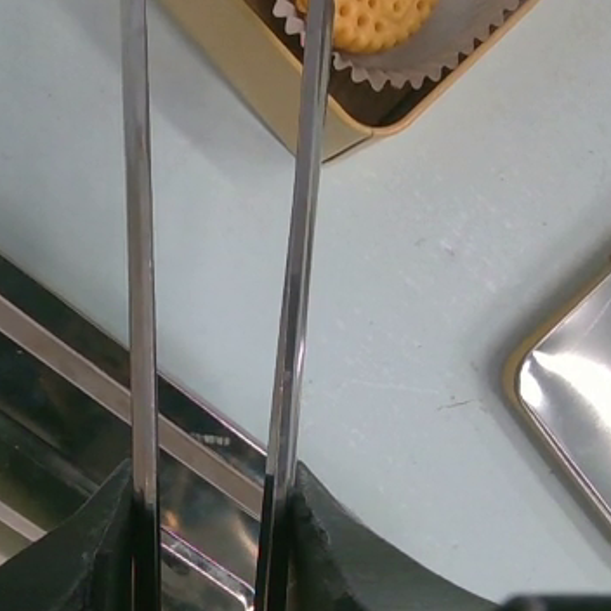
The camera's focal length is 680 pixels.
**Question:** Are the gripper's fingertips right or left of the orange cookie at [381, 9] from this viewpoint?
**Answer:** Left.

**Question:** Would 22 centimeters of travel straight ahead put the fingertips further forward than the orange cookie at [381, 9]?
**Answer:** Yes.

